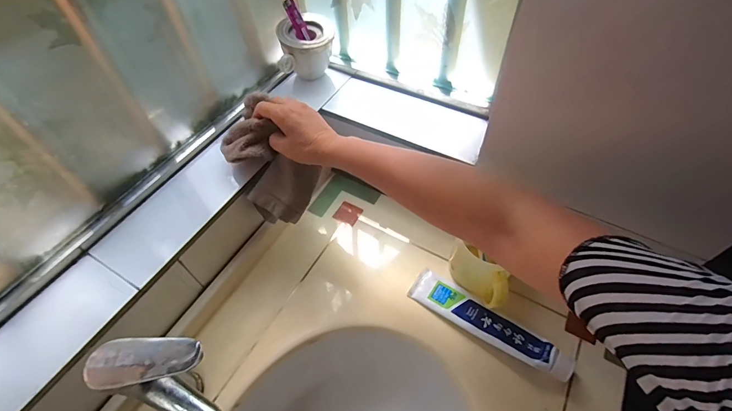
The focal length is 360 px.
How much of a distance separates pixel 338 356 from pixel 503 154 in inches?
16.57

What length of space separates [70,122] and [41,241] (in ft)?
0.448

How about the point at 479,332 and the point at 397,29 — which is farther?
the point at 397,29

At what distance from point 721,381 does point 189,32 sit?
573 millimetres

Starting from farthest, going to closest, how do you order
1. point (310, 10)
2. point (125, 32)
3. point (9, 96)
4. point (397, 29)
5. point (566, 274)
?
point (310, 10), point (397, 29), point (125, 32), point (9, 96), point (566, 274)

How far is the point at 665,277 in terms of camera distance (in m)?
0.202

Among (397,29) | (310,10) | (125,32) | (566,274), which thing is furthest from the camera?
(310,10)

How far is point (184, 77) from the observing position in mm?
480

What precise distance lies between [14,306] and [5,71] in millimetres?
249

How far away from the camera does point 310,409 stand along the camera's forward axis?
0.594 metres

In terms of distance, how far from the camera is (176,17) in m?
0.441

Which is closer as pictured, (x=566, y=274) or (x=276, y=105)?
(x=566, y=274)

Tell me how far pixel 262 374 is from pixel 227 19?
19.26 inches

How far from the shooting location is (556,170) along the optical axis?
43.4cm

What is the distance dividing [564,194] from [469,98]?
20.0cm

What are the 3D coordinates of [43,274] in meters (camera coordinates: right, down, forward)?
(-0.367, 0.078, 0.413)

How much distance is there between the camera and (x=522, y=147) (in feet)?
1.456

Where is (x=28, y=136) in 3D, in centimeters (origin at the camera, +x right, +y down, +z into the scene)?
(-33.7, -7.0, 36.1)

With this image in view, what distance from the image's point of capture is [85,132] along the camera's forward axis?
40.2 cm

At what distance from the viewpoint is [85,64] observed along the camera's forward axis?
371 mm

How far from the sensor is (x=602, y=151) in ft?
1.233

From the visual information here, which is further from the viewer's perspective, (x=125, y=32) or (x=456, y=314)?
(x=456, y=314)

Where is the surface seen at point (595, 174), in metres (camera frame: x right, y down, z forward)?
(0.253, -0.034, 0.403)
